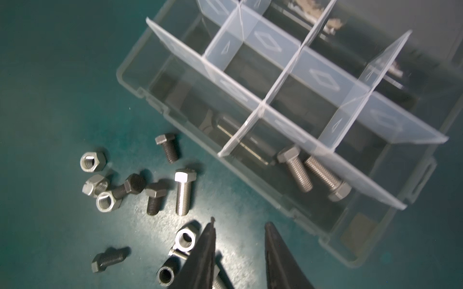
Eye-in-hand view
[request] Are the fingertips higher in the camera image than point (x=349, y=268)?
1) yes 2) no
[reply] 1) yes
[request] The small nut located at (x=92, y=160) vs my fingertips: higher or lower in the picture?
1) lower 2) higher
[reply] 2) higher
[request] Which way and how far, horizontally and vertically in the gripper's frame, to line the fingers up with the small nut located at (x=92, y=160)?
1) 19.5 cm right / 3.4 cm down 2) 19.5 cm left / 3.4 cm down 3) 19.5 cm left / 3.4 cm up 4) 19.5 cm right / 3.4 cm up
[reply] 2) 19.5 cm left / 3.4 cm down
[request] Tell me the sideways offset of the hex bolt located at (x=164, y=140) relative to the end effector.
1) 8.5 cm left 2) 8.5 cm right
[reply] 1) 8.5 cm left
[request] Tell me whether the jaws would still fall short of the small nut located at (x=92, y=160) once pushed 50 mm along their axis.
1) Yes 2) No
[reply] 1) Yes
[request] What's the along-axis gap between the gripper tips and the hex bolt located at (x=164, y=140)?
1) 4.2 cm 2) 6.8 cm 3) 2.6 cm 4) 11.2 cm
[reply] 4) 11.2 cm
